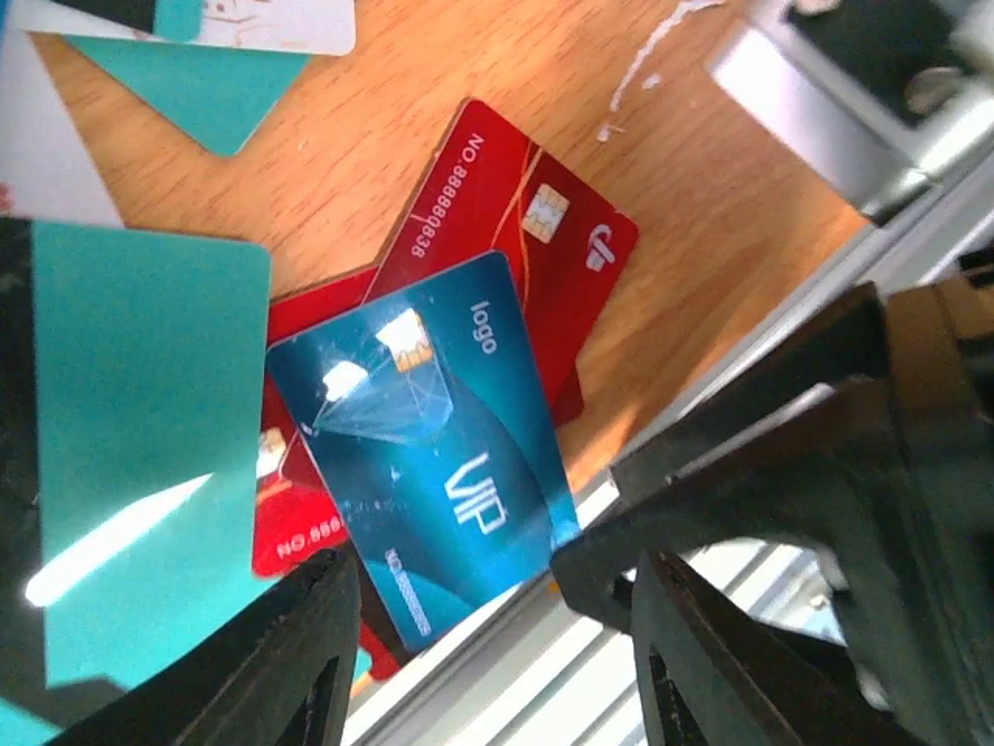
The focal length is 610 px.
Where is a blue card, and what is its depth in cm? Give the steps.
Position in the image: (412, 395)
Edge pixels: (336, 503), (544, 399)
Apparent size = sqrt((544 - 336)**2 + (503 - 399)**2) = 233 px
Physical size ~ 5.3 cm
Distance from the camera = focal length * physical size / apparent size = 610 * 5.3 / 233 = 13.9 cm
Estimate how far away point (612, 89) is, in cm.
13.3
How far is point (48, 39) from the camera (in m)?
0.09
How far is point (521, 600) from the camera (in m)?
0.19
